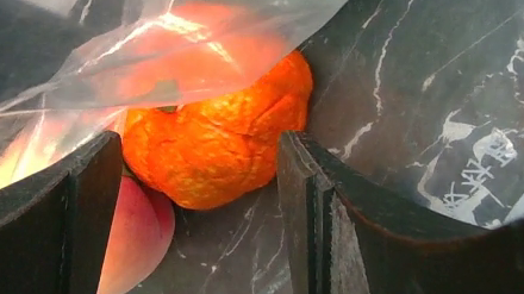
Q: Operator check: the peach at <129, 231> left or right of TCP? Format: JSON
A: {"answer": "left"}
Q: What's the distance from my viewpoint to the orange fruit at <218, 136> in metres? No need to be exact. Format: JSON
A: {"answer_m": 0.17}
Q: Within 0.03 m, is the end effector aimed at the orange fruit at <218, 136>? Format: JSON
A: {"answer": true}
